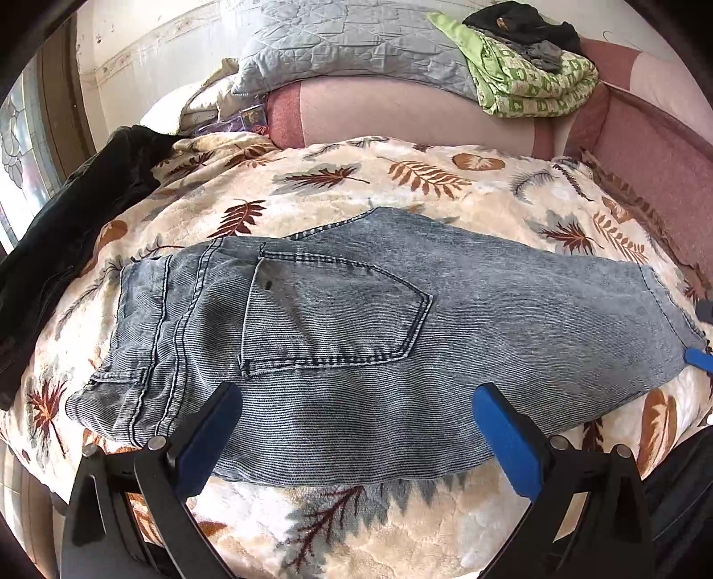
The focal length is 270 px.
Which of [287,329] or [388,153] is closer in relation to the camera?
[287,329]

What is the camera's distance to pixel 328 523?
4.52 inches

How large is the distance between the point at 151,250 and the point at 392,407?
1.082ft

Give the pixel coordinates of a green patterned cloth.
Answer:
[530,80]

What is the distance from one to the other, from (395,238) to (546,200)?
0.327 m

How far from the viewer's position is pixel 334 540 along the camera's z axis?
4.31 inches

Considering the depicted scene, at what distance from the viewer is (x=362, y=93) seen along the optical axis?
0.500m

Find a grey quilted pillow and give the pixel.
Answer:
(348,49)

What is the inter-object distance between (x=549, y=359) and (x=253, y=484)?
0.208 metres

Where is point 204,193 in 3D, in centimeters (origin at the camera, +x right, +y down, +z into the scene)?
(-23.5, -17.6, 35.5)

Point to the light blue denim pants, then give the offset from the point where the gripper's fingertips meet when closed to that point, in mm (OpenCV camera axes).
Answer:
[366, 339], offset (7, -14, 37)

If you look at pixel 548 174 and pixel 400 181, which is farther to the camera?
pixel 548 174

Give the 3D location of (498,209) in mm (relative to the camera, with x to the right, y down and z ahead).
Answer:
(182, -122, 298)

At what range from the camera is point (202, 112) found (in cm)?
48.6

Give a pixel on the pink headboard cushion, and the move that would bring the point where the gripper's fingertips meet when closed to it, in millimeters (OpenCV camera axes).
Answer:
(401, 112), offset (110, -494, 391)

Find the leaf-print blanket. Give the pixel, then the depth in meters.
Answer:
(401, 178), 0.385 meters

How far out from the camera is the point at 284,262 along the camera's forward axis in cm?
21.1

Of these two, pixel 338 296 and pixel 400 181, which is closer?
pixel 338 296

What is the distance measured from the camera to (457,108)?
0.501m

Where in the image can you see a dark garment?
[67, 232]

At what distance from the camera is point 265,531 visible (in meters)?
0.110

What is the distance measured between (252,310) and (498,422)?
0.140m

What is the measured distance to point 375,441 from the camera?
0.405 ft
